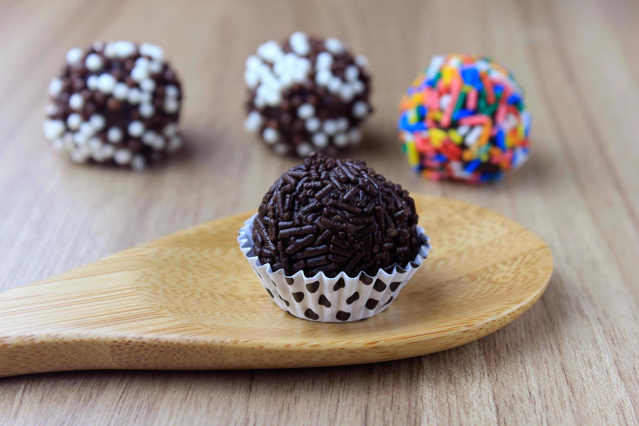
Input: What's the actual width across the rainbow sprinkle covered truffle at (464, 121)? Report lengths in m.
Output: 0.032 metres
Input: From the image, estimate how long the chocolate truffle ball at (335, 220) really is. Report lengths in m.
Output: 0.032 metres
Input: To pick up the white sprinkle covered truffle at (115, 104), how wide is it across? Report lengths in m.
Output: 0.032 metres
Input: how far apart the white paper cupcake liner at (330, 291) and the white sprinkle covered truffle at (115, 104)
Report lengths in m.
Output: 0.092 metres
